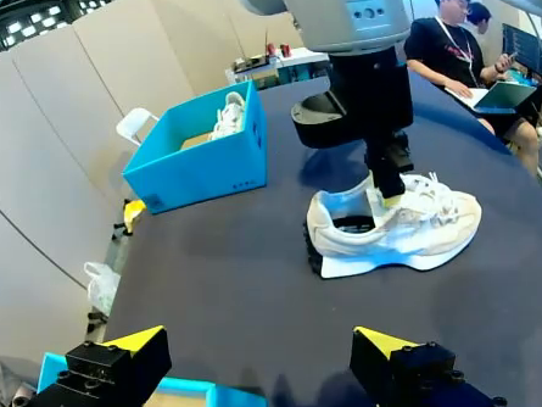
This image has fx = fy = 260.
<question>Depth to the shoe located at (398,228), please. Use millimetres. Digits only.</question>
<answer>292</answer>
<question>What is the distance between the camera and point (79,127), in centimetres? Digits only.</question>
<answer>161.0</answer>
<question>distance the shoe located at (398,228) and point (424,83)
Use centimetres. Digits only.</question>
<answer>81.3</answer>
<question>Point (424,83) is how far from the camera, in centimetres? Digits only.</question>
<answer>77.7</answer>
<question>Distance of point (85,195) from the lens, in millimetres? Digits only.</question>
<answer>1585</answer>
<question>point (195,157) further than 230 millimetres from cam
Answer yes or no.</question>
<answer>yes</answer>
